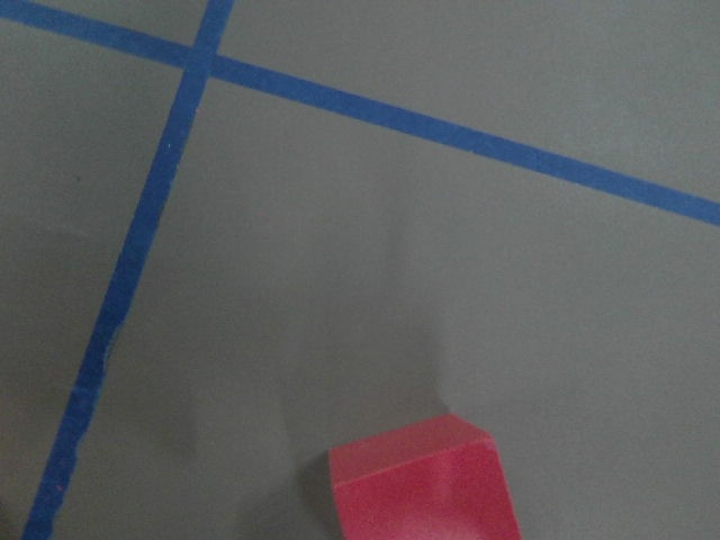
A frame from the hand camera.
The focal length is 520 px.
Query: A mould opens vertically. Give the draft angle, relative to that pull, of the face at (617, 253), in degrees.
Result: 90°
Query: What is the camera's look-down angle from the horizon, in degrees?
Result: 82°
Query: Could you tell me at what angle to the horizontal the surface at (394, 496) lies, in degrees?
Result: 1°
